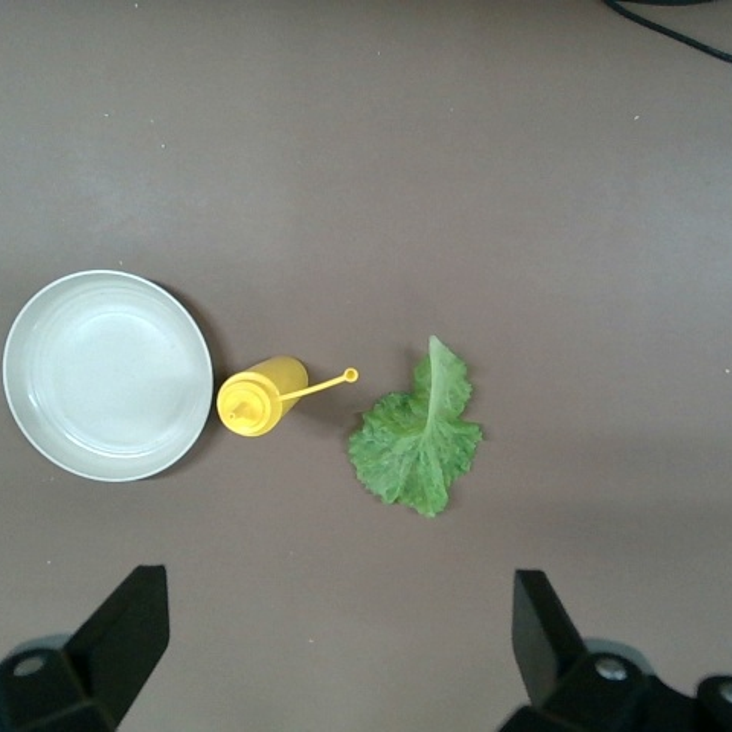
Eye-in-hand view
Prompt: Which way across the photo must the yellow squeeze bottle be dragged so that it reaches the beige plate at 109,377? Answer right or left.
Response: Left.

Prompt: Is the beige plate at 109,377 too wide for a 0.4 m grip?
Response: No.

Prompt: In the picture, would the lettuce leaf be moved right or left to get to the yellow squeeze bottle?
Response: Left.

